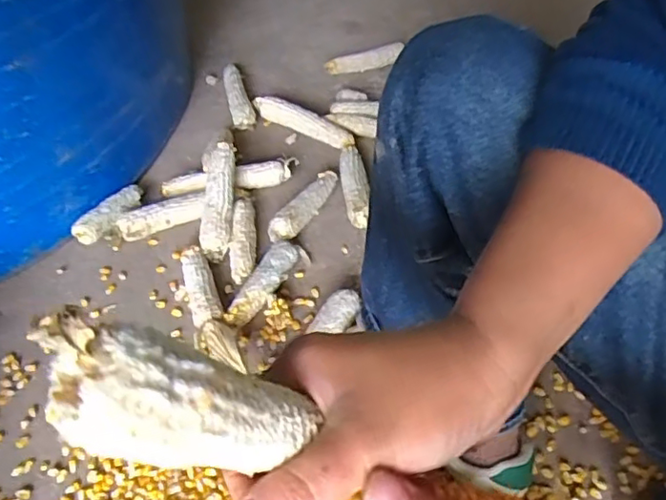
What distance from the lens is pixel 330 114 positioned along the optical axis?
1.006 meters

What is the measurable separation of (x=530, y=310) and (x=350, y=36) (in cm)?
116.2

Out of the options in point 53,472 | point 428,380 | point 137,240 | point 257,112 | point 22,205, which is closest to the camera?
point 428,380

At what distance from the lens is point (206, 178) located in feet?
2.833

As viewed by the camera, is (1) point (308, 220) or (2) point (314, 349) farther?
(1) point (308, 220)

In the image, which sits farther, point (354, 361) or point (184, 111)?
point (184, 111)

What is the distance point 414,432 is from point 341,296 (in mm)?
543

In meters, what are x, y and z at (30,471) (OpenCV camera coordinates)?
(-0.313, 0.229, 0.620)

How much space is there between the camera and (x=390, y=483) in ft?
0.642

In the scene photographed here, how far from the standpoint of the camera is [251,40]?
3.915ft

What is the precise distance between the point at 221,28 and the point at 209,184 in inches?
20.68

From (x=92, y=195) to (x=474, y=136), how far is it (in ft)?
2.096

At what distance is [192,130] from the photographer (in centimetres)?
97.5

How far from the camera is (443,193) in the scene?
14.35 inches

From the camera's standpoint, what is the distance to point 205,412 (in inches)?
6.92

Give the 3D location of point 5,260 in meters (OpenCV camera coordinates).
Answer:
(-0.413, 0.013, 0.757)

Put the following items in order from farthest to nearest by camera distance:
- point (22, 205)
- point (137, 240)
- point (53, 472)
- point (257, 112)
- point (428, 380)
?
1. point (257, 112)
2. point (137, 240)
3. point (22, 205)
4. point (53, 472)
5. point (428, 380)

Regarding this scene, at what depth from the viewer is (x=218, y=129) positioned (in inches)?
38.47

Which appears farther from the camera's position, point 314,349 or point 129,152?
point 129,152

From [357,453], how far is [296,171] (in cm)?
74.7

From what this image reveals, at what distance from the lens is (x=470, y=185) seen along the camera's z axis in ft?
1.188

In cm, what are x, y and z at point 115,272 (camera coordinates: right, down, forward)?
(-28.8, 3.0, 79.5)

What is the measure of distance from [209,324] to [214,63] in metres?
0.613
